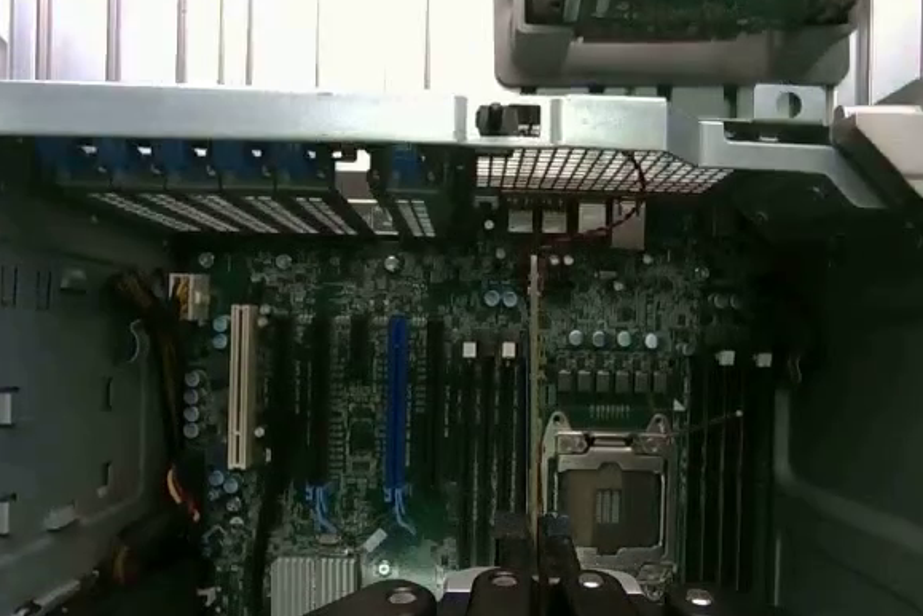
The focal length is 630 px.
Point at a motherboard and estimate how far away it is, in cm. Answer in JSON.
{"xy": [389, 394], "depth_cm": 34.0}
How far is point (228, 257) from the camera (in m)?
0.34
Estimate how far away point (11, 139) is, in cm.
21.2
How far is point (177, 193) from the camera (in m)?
0.24
